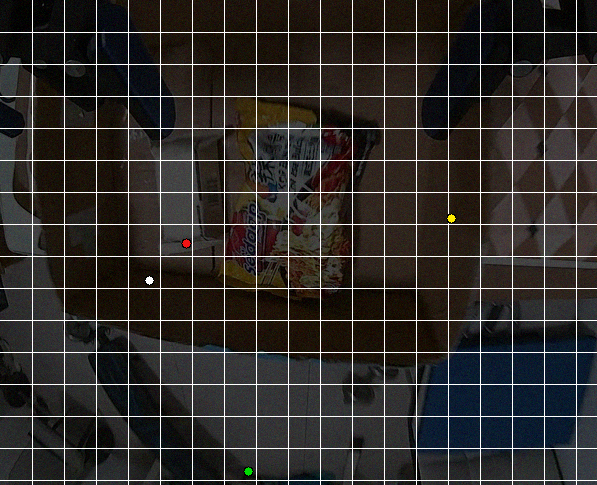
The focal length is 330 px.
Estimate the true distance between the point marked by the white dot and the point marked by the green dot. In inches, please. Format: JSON {"value_in": 69}
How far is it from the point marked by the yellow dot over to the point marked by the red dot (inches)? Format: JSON {"value_in": 8}
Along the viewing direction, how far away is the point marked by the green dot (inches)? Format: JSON {"value_in": 60}
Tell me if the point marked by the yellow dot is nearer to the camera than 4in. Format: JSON {"value": false}
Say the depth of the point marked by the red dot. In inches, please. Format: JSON {"value_in": 10}
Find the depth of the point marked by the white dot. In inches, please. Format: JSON {"value_in": 12}
